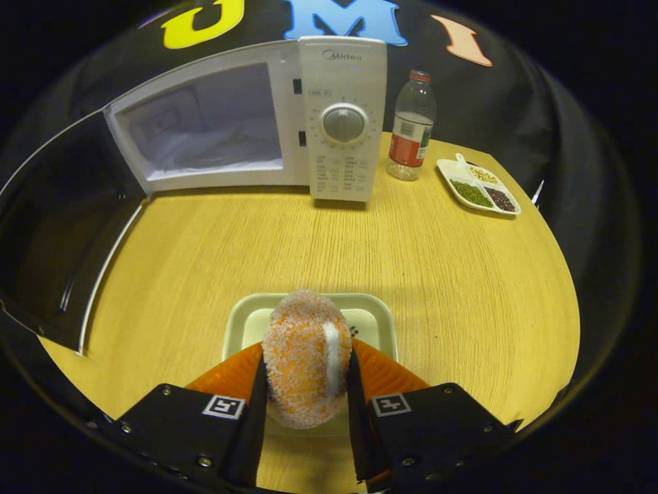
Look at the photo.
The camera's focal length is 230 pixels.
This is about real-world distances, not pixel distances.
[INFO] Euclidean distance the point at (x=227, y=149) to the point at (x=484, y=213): 17 inches
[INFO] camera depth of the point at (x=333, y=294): 8 inches
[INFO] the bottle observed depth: 10 inches
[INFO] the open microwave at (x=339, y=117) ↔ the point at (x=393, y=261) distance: 7 inches
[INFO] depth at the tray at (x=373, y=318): 8 inches
